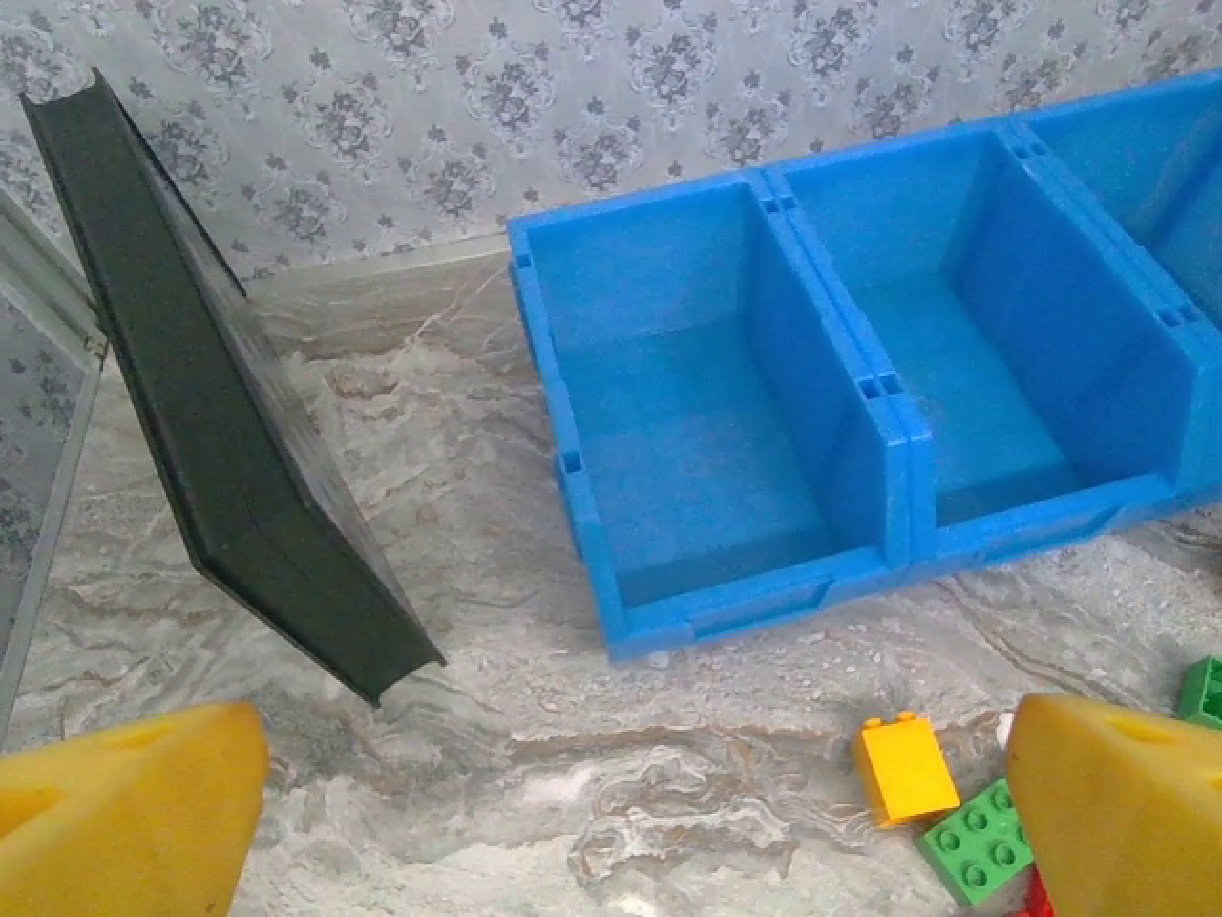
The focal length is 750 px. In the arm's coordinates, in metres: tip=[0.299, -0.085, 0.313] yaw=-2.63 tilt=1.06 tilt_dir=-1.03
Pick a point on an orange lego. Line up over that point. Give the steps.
Orange lego: pixel (904, 767)
Spot straight below the gripper: (668, 915)
Offset right in the picture ≈ 0.107 m
Offset up in the picture ≈ 0.056 m
Picture right, in the arm's axes = (cos(yaw), sin(yaw)) = (cos(-2.63), sin(-2.63)) = (-0.872, -0.490)
Picture up, in the arm's axes = (-sin(yaw), cos(yaw)) = (0.490, -0.872)
Move = offset right × picture right + offset up × picture up = 0.107 × (-0.872, -0.490) + 0.056 × (0.490, -0.872) = (-0.066, -0.101) m
New position = tip + move = (0.299, -0.085) + (-0.066, -0.101) = (0.233, -0.186) m
Distance to move = √((-0.066)² + (-0.101)²) = 0.121 m
Already lined up (within 0.02 m)? 0.121 ≥ 0.02, so no
